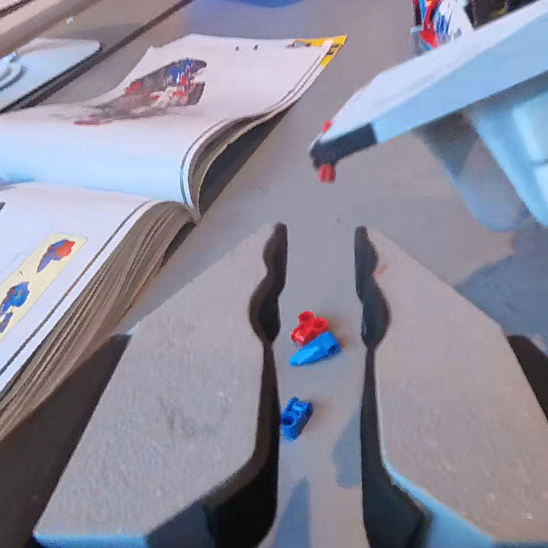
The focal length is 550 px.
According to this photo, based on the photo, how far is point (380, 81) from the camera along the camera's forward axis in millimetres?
140

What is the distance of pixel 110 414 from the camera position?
3.23 inches

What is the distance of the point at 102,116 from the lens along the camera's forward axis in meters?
0.402

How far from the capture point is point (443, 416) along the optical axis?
0.077m

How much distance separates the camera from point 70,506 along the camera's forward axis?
0.069 m

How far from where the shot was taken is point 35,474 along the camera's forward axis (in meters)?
0.074

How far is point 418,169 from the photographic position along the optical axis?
0.321m

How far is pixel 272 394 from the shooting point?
0.274ft

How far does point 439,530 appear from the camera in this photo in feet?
0.212
